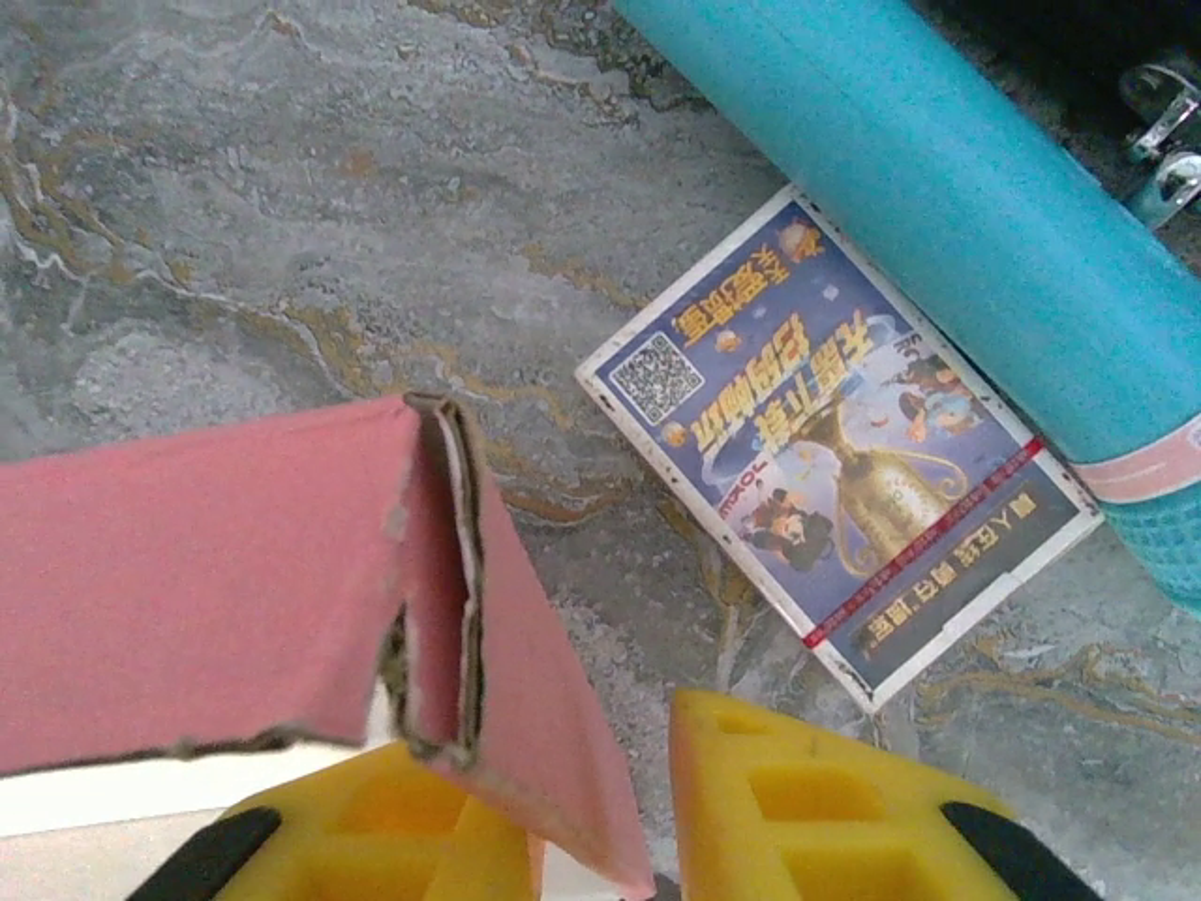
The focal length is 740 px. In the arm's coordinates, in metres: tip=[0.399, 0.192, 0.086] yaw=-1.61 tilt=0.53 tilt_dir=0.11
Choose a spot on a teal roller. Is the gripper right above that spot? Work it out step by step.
Teal roller: at (978, 214)
Spot straight below the gripper: (636, 639)
Error right in the picture ≈ 0.061 m
Error up in the picture ≈ 0.076 m
Picture right, in the arm's axes = (cos(yaw), sin(yaw)) = (cos(-1.61), sin(-1.61)) = (-0.039, -0.999)
Picture up, in the arm's axes = (-sin(yaw), cos(yaw)) = (0.999, -0.039)
Move = error right · picture right + error up · picture up = 0.061 · (-0.039, -0.999) + 0.076 · (0.999, -0.039) = (0.074, -0.064) m
New position = tip + move = (0.399, 0.192) + (0.074, -0.064) = (0.473, 0.128) m
Distance to move = √(0.074² + (-0.064)²) = 0.098 m
Lined up (within 0.02 m)? 0.098 ≥ 0.02, so no
